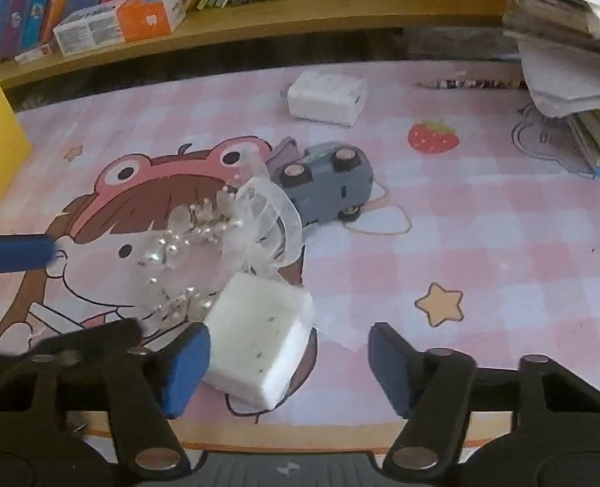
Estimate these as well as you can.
I need to know: is point 517,77 over 7 inches from the camera? (yes/no)
yes
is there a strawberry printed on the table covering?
yes, there is
Seen from the camera, which is farther off, point 173,140 or the speckled white eraser at pixel 258,340?
point 173,140
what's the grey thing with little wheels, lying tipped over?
a toy car
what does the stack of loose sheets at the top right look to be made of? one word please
paper
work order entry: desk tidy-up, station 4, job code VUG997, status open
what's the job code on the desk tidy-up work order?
VUG997
